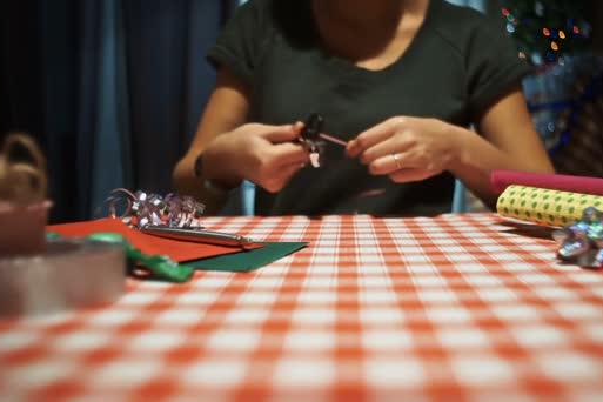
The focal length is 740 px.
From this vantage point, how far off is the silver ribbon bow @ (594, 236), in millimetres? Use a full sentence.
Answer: The camera sees the silver ribbon bow @ (594, 236) at a depth of 673 millimeters.
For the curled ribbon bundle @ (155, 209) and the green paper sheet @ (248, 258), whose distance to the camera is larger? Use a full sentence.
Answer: Between the green paper sheet @ (248, 258) and the curled ribbon bundle @ (155, 209), the one that lies farther from the camera is the curled ribbon bundle.
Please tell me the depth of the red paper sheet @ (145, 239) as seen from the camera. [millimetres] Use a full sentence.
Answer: From the viewpoint of this photo, the red paper sheet @ (145, 239) is 718 millimeters away.
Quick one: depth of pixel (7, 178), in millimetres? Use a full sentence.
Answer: Pixel (7, 178) sits 529 millimeters from the camera.
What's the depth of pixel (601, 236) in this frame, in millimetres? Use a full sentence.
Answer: The camera is separated from pixel (601, 236) by 672 millimeters.
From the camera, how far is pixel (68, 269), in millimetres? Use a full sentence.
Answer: Relative to the camera, pixel (68, 269) sits at a depth of 527 millimeters.
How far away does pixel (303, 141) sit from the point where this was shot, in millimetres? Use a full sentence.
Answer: Relative to the camera, pixel (303, 141) sits at a depth of 1056 millimeters.
